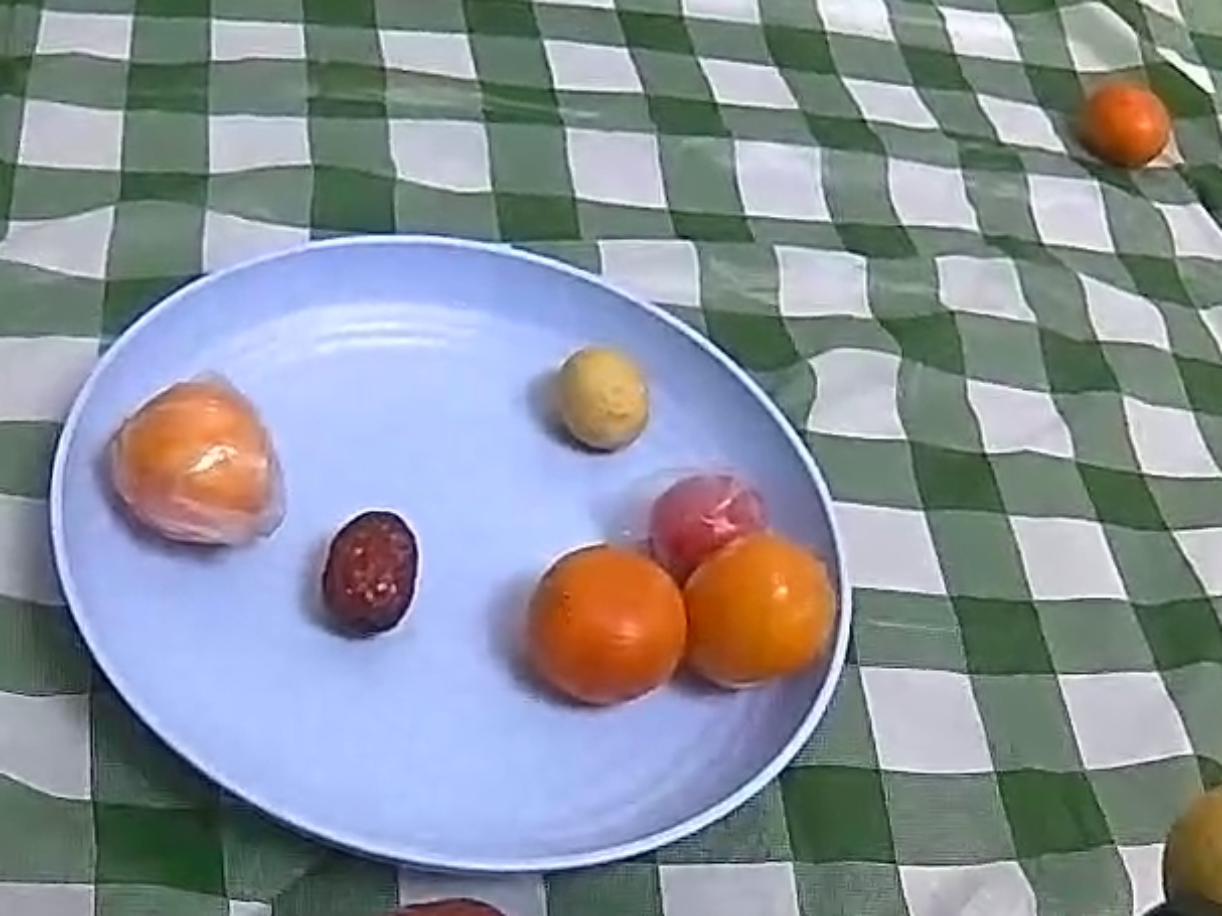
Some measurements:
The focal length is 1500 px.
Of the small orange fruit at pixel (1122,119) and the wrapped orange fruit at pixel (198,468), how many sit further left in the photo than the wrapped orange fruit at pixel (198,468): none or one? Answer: None
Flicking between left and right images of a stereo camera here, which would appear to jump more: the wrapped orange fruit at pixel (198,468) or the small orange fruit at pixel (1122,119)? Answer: The wrapped orange fruit
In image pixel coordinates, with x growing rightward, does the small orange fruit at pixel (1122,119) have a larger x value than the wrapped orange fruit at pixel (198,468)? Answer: Yes
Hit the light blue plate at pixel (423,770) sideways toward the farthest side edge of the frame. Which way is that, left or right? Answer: Right
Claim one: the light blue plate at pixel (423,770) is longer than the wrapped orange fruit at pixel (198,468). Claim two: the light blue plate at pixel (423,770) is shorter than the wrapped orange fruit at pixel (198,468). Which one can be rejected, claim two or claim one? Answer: Claim two
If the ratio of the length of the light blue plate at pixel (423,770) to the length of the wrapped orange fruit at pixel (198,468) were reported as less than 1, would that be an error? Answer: Yes
